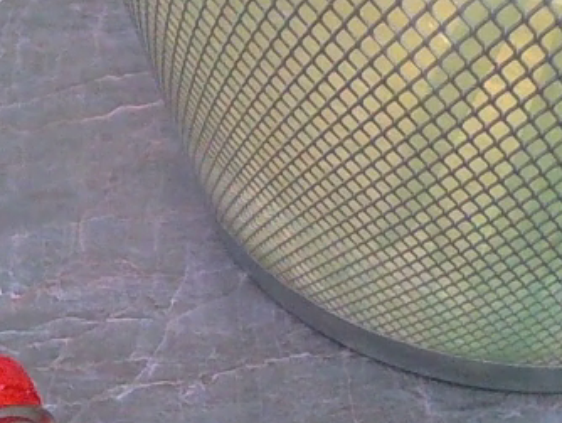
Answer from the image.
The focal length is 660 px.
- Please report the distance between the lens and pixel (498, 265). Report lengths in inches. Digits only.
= 5.0
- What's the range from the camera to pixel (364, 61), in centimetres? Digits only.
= 10.0
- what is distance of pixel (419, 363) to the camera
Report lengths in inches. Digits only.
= 6.7
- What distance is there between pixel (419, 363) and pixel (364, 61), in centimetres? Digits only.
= 9.6
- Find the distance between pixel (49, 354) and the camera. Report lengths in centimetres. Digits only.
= 19.5
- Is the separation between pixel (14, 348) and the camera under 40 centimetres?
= yes
